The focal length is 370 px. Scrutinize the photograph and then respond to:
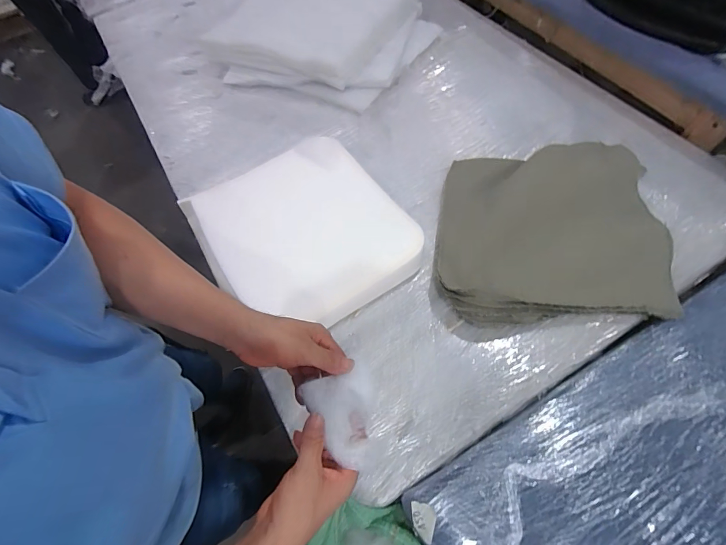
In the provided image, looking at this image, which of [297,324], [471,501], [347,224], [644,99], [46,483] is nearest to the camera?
[46,483]

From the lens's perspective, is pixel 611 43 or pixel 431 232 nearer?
pixel 431 232

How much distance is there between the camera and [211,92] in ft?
3.890

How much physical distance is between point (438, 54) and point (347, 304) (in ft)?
3.100

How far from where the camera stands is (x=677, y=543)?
551 millimetres

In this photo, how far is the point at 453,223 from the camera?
87.3 centimetres

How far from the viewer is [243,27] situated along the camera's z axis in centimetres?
132.5

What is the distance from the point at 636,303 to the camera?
71.3cm

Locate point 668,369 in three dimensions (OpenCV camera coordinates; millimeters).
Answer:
(551, 175, 676)

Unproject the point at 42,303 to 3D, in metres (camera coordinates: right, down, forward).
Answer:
(-0.213, 0.021, 0.249)

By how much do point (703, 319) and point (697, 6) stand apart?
741 millimetres

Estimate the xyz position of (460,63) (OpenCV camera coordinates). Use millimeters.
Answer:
(314, -673, 1208)

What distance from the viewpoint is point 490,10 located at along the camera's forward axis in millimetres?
1343

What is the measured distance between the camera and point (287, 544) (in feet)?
1.204

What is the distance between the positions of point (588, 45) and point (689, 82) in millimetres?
308

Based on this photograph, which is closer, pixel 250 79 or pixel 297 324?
pixel 297 324

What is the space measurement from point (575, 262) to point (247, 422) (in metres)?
1.121

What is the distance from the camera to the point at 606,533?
0.560 metres

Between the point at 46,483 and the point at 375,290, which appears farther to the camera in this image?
the point at 375,290

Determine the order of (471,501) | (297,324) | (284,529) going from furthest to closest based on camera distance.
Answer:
1. (471,501)
2. (297,324)
3. (284,529)

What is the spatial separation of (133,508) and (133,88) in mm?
1376

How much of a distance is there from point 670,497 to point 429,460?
1.209 ft

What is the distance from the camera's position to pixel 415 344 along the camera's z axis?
0.736 m
